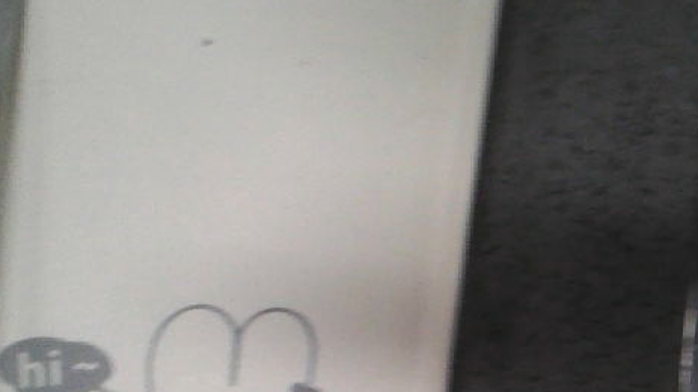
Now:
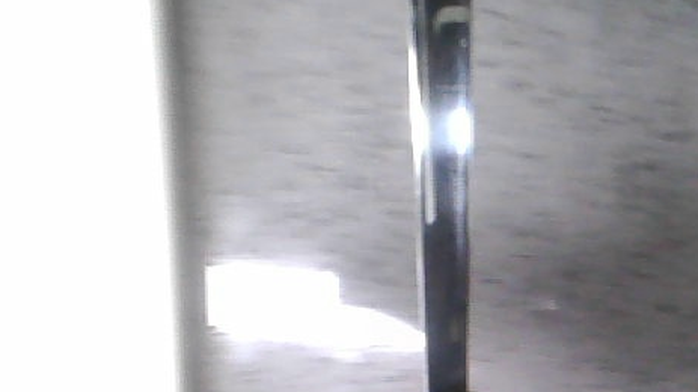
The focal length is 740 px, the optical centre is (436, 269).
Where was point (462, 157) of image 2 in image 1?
moved
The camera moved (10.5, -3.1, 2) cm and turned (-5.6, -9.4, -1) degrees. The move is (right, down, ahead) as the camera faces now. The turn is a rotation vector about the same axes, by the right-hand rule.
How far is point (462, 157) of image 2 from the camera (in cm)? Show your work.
In image 1: it moved, so can't triangulate
Depth by eye ~ 9.2 cm
